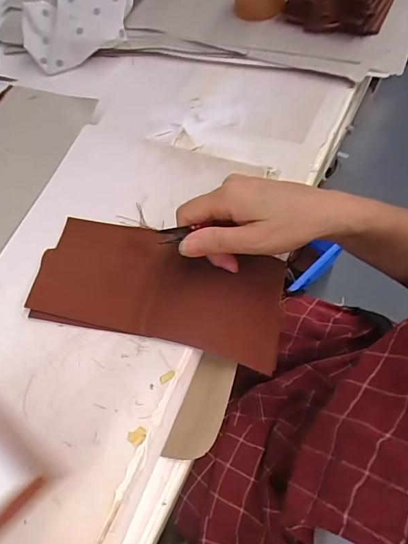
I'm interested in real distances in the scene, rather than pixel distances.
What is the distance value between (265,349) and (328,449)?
9.2 cm

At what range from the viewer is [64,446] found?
11.02 inches

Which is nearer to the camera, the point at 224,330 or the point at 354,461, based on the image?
the point at 354,461

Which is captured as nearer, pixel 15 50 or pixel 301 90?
pixel 301 90

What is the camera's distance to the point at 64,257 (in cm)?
37.5

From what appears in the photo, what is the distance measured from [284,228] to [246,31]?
1.231 ft

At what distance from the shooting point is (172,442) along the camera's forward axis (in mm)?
307

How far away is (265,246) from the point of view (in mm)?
319

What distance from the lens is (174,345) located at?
324 millimetres

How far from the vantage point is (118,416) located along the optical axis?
11.52 inches

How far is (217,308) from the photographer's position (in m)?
0.347

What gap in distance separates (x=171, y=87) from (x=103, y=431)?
43.2cm

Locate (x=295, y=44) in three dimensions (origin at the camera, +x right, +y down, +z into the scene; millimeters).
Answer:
(109, -280, 546)

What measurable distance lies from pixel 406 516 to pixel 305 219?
0.688 feet

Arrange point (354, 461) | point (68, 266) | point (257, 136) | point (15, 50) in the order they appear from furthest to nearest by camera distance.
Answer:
point (15, 50) > point (257, 136) > point (68, 266) > point (354, 461)

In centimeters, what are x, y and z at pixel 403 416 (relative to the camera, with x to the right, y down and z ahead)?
(13.7, 10.2, 28.0)

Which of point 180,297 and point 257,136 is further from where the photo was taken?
point 257,136

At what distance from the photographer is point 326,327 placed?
1.875ft

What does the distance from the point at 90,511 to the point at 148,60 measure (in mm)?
551

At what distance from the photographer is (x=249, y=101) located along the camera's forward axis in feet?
1.671

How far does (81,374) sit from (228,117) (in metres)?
0.353

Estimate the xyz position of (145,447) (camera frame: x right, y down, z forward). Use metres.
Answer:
(-0.045, 0.136, 0.281)

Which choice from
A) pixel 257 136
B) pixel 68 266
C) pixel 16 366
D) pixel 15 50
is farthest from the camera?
pixel 15 50
